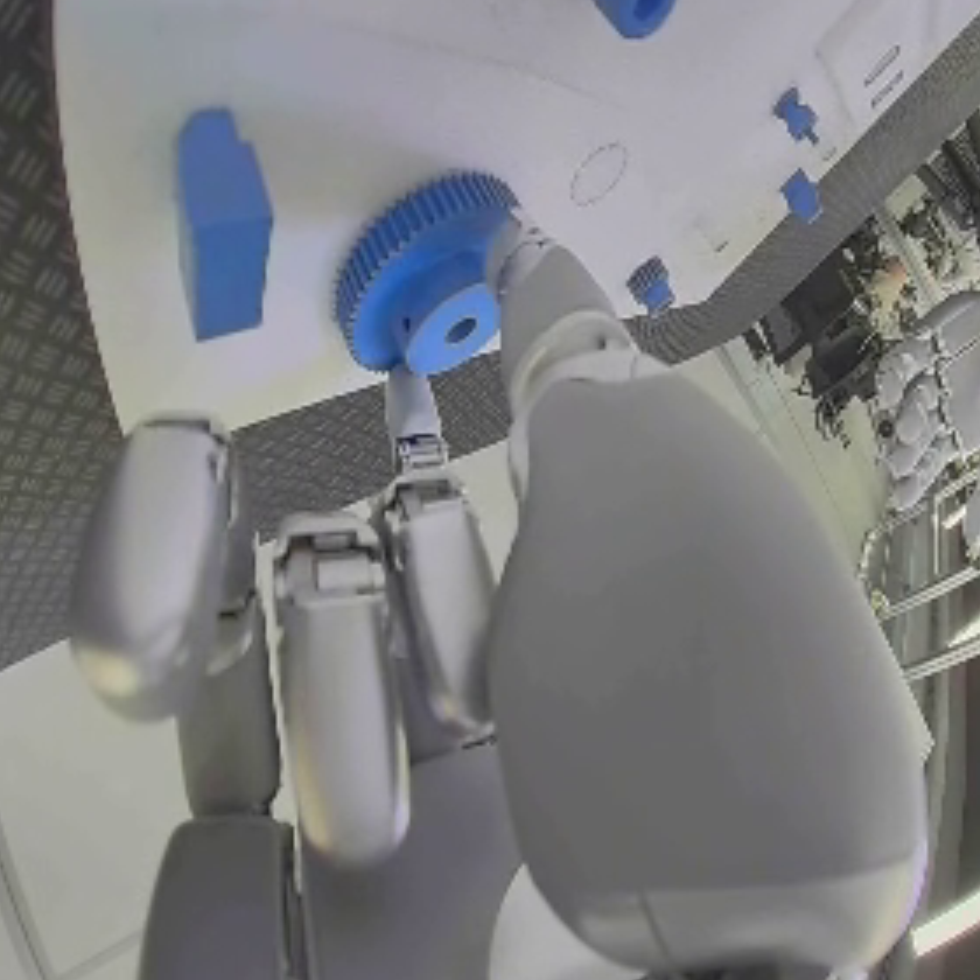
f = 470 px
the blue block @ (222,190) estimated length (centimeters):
3.1
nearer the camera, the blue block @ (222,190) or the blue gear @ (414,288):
blue block
